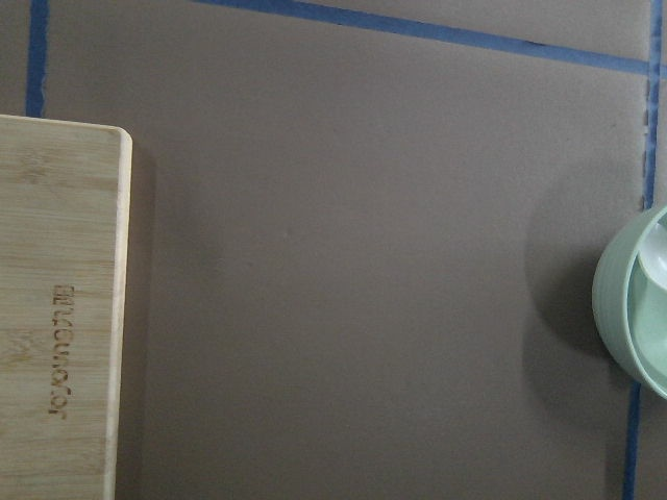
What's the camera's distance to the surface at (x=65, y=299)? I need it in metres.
0.254 metres
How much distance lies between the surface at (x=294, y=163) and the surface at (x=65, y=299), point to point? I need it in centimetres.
14.7 centimetres
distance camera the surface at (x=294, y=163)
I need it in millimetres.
294 millimetres
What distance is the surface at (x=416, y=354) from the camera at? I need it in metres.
0.313 metres
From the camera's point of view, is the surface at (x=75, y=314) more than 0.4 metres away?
no
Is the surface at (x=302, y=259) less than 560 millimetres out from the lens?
yes
